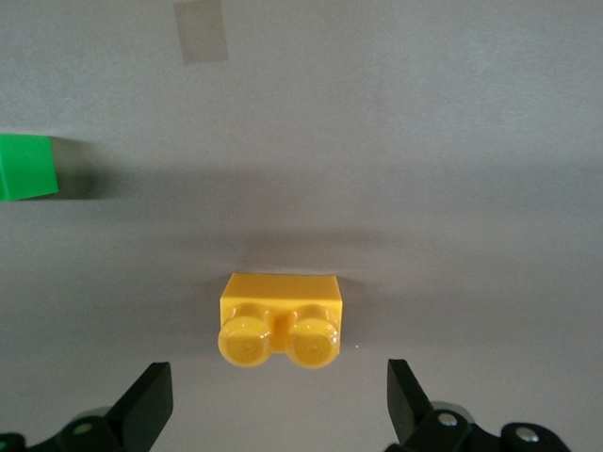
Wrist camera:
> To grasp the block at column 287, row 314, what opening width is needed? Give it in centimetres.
6.2 cm
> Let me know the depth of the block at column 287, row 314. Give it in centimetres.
19.2 cm
